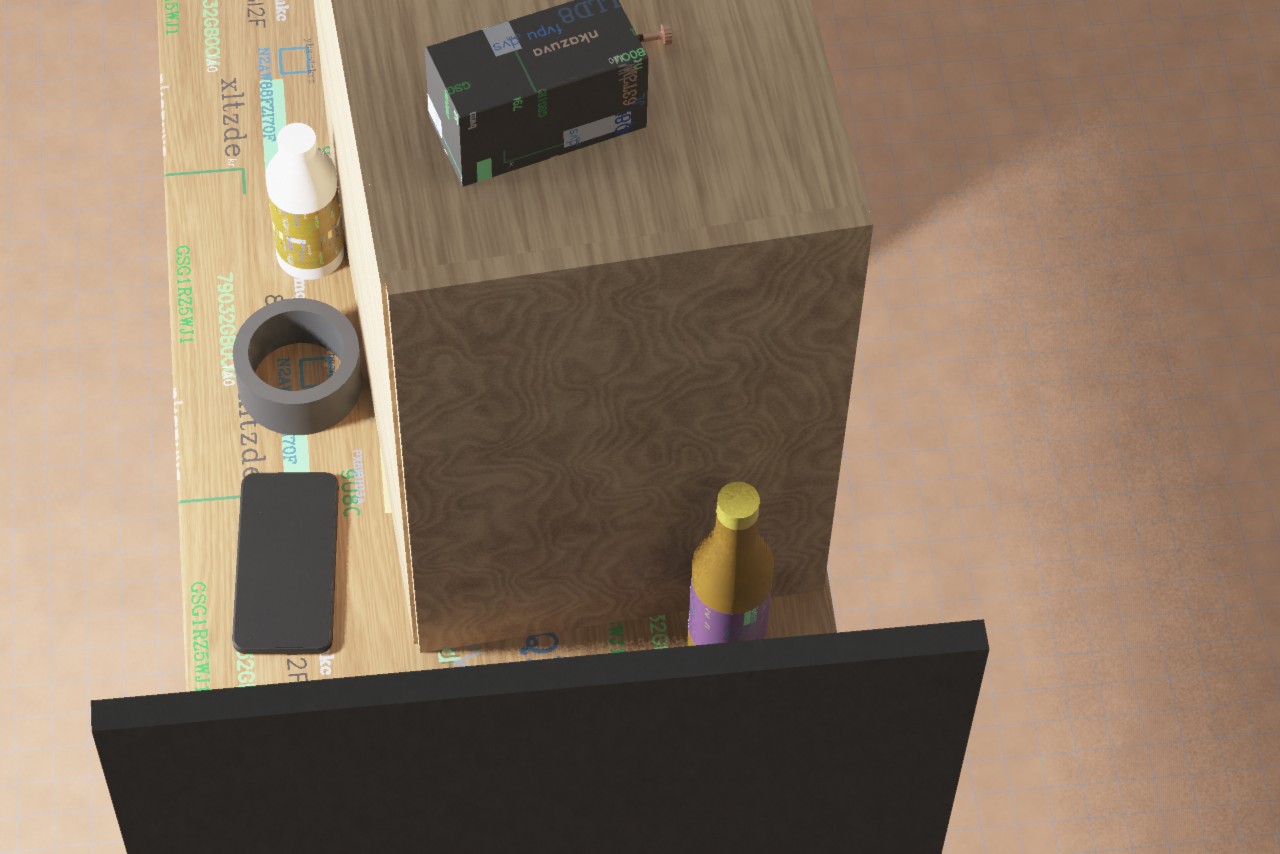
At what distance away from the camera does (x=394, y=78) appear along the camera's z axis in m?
2.170

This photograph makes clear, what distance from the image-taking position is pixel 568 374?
7.219 ft

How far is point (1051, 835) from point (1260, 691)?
0.291 m

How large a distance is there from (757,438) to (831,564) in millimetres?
1260

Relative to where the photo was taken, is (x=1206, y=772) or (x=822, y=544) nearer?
(x=822, y=544)

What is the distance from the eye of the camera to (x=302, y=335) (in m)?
2.638

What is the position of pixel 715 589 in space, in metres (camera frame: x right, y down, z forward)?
(0.055, 0.118, 2.373)

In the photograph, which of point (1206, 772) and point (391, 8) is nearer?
point (391, 8)

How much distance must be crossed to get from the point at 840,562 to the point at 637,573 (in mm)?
1131

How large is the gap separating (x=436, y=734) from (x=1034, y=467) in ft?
5.940

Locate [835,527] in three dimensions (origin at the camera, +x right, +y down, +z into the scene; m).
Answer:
(0.216, 0.111, 3.591)

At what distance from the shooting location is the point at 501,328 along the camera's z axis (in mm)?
2137

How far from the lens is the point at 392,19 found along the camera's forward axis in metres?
2.195

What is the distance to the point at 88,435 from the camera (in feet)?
11.930

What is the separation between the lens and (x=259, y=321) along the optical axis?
2.601 meters

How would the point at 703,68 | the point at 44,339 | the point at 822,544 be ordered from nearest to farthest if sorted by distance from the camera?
the point at 703,68 → the point at 822,544 → the point at 44,339

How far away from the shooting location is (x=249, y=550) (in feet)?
8.326
